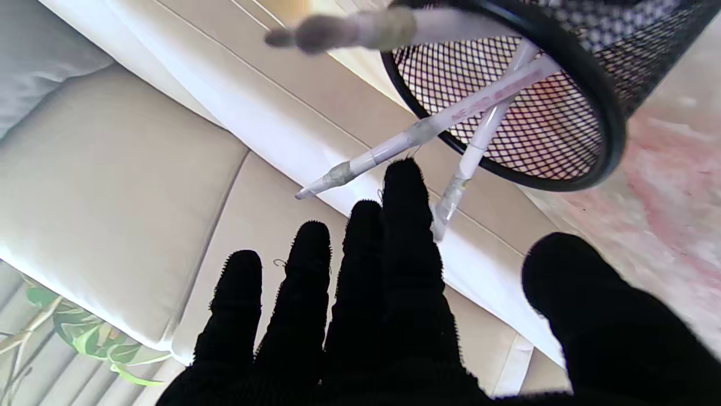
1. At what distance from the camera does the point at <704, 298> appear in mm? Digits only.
299
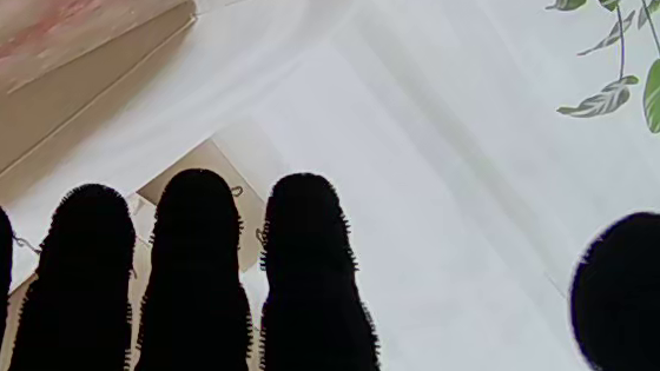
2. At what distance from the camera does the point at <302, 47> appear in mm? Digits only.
709
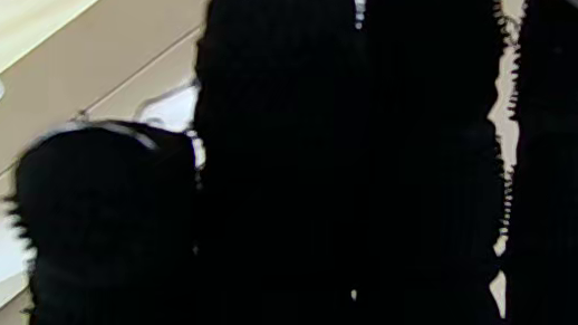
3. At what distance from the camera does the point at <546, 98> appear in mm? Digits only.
103
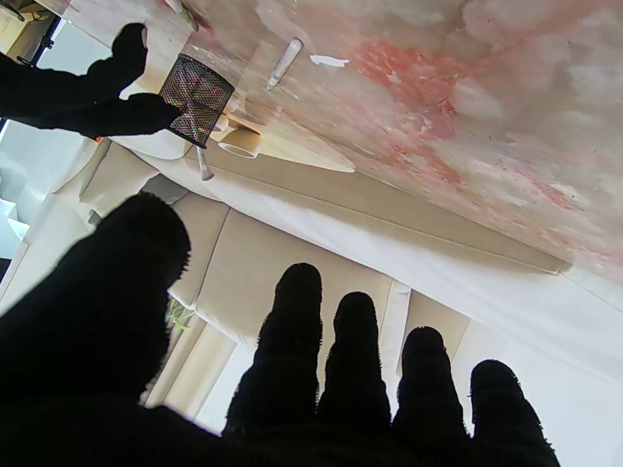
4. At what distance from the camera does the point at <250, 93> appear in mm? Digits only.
472
